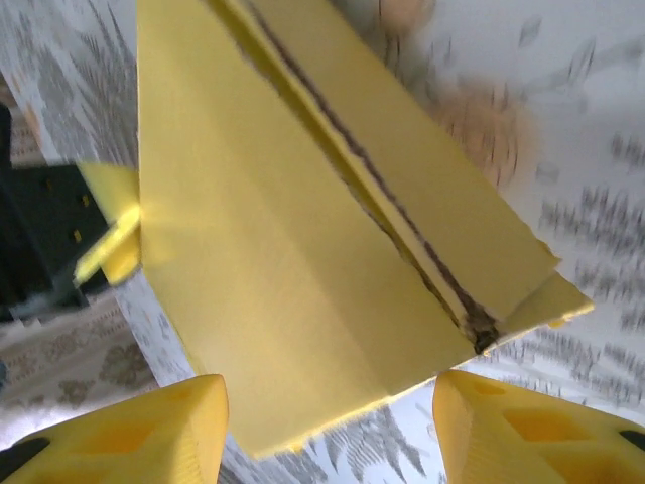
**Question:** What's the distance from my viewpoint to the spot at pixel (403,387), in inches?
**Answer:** around 3.8 in

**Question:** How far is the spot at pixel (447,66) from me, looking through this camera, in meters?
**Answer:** around 0.094 m

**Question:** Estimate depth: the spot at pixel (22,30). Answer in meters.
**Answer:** around 0.333 m

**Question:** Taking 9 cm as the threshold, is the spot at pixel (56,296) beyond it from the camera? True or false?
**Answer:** true

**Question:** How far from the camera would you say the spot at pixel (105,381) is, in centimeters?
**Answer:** around 59.3 cm

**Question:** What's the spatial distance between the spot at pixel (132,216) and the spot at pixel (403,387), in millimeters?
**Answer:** around 160 mm

